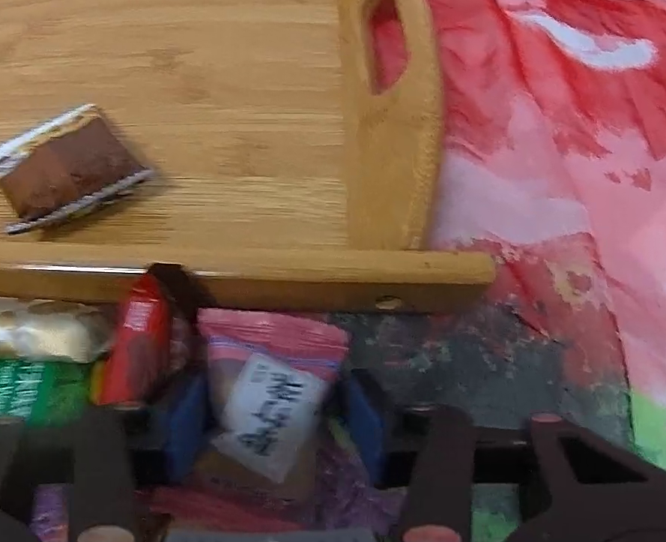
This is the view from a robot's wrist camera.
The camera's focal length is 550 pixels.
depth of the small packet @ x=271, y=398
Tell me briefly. Somewhere near 12.9 centimeters.
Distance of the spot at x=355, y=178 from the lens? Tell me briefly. 20.2 centimeters, roughly.
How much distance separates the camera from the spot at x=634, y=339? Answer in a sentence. It's about 19.0 centimeters away.
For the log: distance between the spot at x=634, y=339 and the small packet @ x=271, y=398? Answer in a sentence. My estimate is 14.3 centimeters.
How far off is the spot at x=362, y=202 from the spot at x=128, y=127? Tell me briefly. Somewhere around 10.5 centimeters.
